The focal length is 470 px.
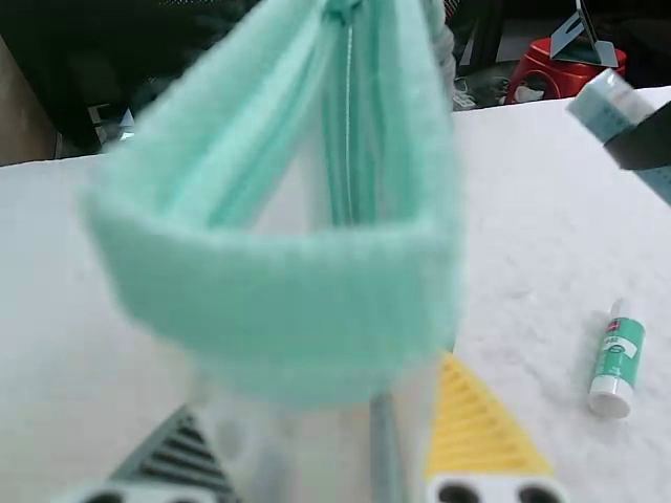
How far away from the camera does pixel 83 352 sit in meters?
0.272

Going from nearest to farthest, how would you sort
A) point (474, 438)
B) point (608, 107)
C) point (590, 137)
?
point (474, 438) < point (608, 107) < point (590, 137)

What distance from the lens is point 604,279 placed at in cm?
31.9

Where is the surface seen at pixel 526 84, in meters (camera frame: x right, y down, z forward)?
(0.636, -0.558, 1.587)

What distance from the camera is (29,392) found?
0.253m

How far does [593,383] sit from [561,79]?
1.460 m

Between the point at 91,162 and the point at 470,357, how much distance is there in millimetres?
351

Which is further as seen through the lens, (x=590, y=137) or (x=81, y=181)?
(x=590, y=137)

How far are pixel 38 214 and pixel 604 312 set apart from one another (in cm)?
40.5

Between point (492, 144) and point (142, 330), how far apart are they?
346 millimetres

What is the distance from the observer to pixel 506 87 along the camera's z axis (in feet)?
5.662

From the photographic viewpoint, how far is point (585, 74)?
1.396 metres

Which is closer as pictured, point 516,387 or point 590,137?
point 516,387

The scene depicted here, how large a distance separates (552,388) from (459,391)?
0.502 feet

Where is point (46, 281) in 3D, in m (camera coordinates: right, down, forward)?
(-0.190, 0.020, 0.312)

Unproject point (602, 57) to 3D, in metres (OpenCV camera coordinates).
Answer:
(0.755, -0.551, 1.346)

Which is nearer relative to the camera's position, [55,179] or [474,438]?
[474,438]

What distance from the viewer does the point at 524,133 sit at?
46.5 cm

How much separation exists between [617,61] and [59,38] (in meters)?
1.488

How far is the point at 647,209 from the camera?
0.378m

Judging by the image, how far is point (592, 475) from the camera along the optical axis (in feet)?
0.733

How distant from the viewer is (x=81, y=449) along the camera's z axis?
0.231 meters

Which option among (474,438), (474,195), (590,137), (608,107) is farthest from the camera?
(590,137)
